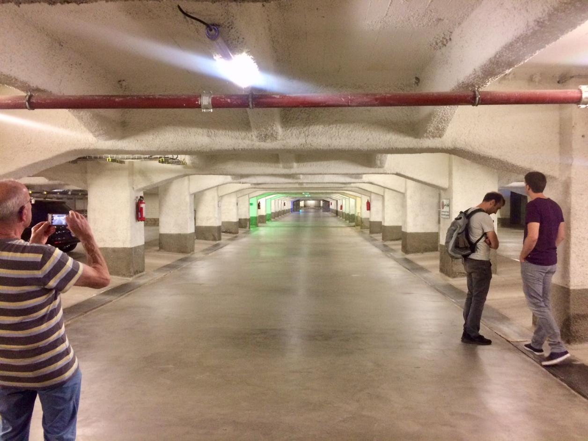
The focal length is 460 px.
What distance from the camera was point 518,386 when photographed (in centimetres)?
430

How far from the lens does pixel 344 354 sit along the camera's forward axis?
5.24m

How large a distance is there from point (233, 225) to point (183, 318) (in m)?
18.0

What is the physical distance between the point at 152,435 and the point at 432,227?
13.3m

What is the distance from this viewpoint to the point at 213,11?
11.4 feet

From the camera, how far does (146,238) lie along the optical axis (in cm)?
2220

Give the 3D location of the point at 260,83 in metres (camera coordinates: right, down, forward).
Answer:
(-0.34, -1.38, 4.59)

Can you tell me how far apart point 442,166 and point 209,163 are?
18.2 feet

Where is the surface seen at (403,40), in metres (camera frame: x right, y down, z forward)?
(1.08, -1.77, 4.51)

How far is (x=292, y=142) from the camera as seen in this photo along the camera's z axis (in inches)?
246

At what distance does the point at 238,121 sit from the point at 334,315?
10.7 feet

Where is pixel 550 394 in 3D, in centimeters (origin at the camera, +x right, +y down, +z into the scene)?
(231, 156, 411)

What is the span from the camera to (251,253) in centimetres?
1591

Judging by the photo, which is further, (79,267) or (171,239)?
(171,239)

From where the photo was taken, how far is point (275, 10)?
3.81 metres

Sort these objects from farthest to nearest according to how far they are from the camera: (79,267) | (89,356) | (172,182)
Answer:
1. (172,182)
2. (89,356)
3. (79,267)

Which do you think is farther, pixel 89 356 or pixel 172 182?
pixel 172 182

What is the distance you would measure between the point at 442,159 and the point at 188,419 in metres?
8.51

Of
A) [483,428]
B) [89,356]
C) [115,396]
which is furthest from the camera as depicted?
[89,356]

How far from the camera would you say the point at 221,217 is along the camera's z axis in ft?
81.7

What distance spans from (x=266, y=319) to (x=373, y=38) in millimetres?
4227

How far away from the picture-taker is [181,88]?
18.4 feet

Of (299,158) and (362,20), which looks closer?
(362,20)
